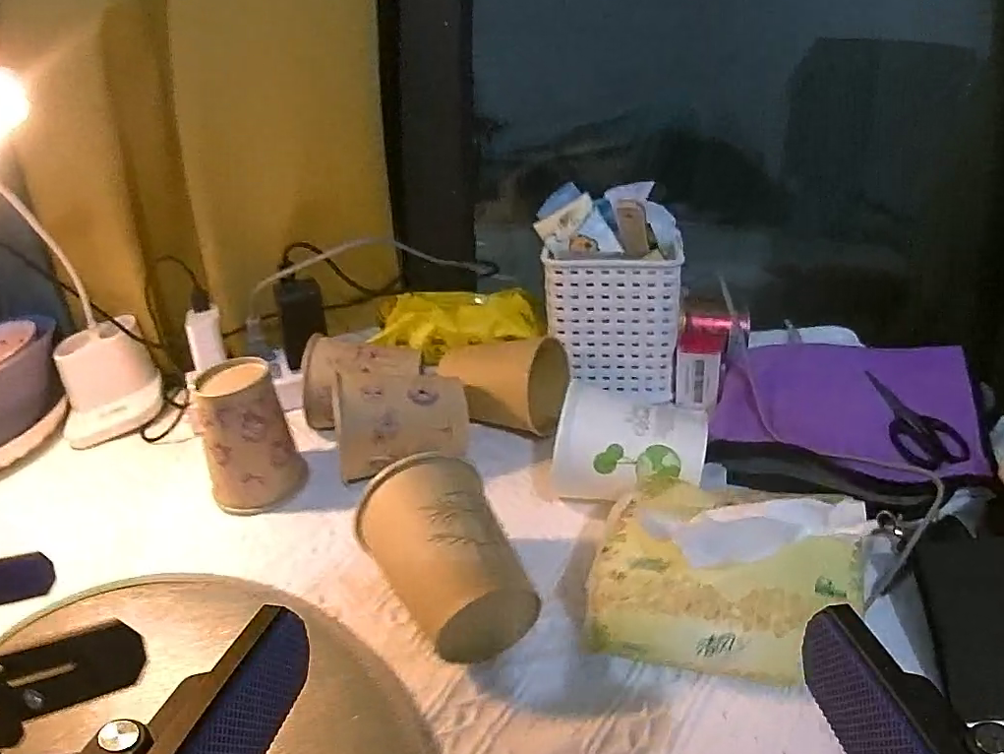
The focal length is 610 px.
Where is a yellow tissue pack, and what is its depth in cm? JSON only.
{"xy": [738, 616], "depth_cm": 23.4}
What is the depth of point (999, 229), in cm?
70.4
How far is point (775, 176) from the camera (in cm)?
61.6
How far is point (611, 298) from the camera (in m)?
0.42
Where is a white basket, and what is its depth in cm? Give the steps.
Position in the image: (613, 314)
Edges: (550, 331), (677, 321)
Size in pixels = √((677 − 550)² + (331 − 321)²) = 127 px
Physical size ≈ 9.3 cm
Distance from the camera = focal length × physical size / size in pixels = 610 × 9.3 / 127 = 44.7 cm
